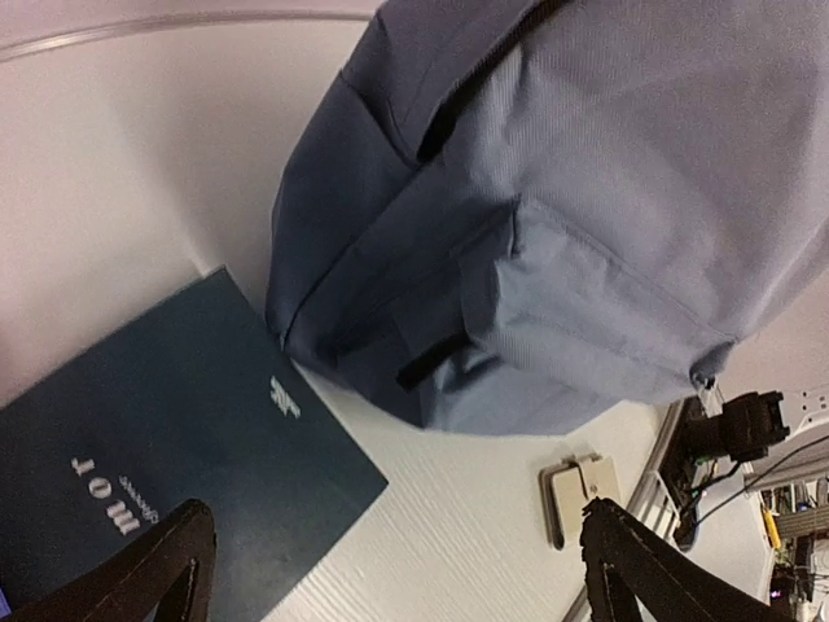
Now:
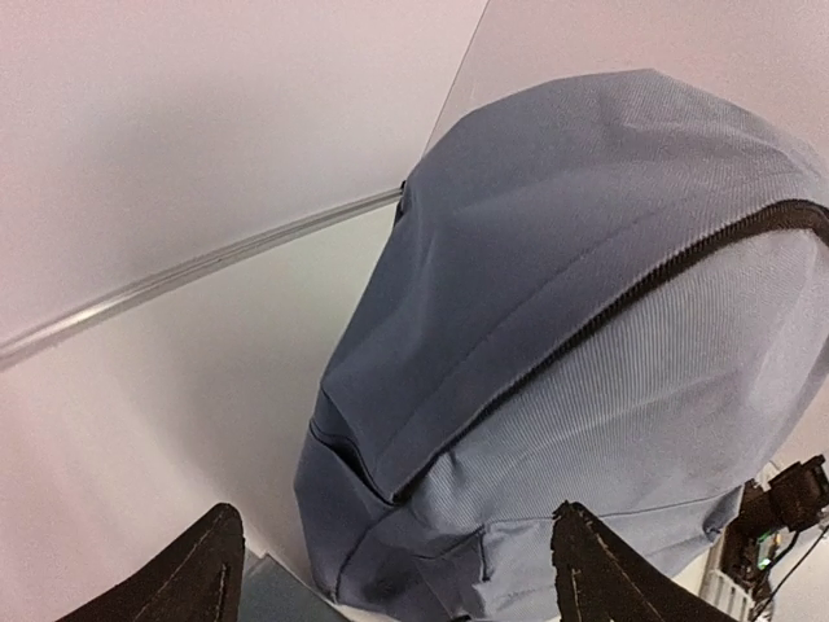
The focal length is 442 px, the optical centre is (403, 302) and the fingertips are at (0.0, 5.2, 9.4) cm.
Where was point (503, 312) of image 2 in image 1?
out of view
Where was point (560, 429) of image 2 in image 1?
[644, 64]
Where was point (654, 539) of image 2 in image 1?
[653, 348]
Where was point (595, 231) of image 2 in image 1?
out of view
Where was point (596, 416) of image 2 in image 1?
[681, 57]
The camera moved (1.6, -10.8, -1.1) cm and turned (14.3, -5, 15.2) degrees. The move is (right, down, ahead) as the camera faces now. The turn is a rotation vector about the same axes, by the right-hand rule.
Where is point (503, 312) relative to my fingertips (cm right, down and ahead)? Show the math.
Same point in image 1: out of view, so can't triangulate
Estimated depth ≈ 12.7 cm
Right of the camera = (x - centre x) × depth / focal length = (503 - 403) × 12.7 / 442 = 2.9 cm
Down from the camera = (y - centre y) × depth / focal length = (312 - 302) × 12.7 / 442 = 0.3 cm
Offset = (right, down, depth) - fingertips = (2.9, 0.3, 12.7) - (0.0, 5.2, 9.4) = (2.9, -4.9, 3.3) cm
Would the fingertips close on that exact spot? no
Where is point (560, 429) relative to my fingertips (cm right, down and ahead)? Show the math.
Same point in image 1: (644, 64)
Lens distortion: too large to triangulate
Estimated depth ≈ 13.5 cm
Right of the camera ≈ 5.2 cm
Down from the camera ≈ 4.2 cm
Offset = (right, down, depth) - fingertips = (5.2, 4.2, 13.5) - (0.0, 5.2, 9.4) = (5.2, -1.0, 4.1) cm
Would the fingertips close on that exact spot? no
